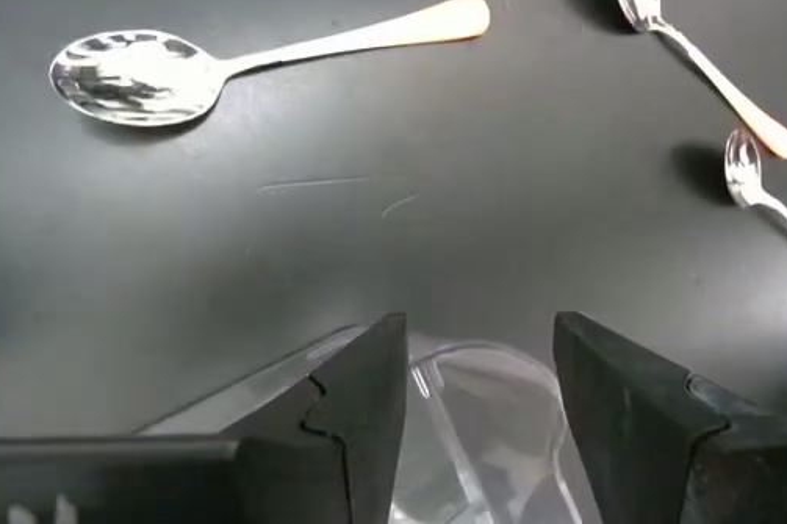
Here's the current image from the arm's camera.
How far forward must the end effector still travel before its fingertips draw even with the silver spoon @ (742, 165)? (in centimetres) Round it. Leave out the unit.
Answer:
17
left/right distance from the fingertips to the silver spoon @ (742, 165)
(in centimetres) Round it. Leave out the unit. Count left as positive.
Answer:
-15
